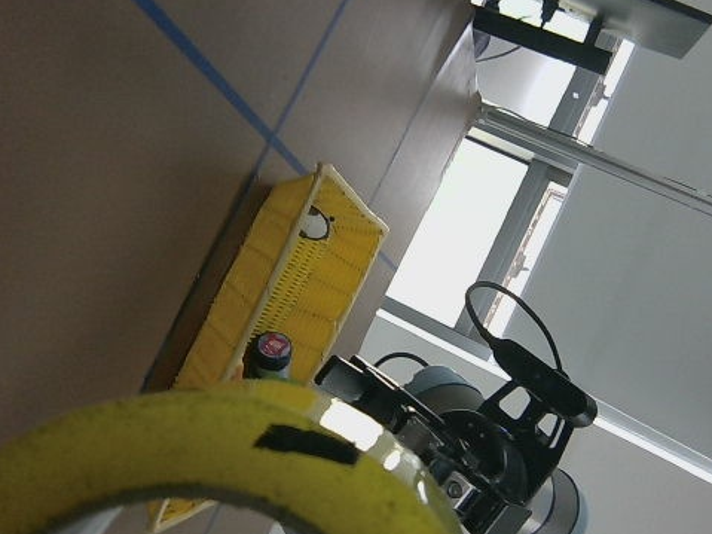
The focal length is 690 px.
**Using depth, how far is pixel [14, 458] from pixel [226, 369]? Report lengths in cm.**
I'd say 59.1 centimeters.

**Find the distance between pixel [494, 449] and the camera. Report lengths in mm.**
That's 462 millimeters.

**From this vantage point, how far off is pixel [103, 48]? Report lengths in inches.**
17.2 inches.

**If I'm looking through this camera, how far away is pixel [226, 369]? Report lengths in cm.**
68.7 centimeters or so.

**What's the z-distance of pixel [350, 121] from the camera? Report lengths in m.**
Approximately 0.857 meters.

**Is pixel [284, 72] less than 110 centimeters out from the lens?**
yes

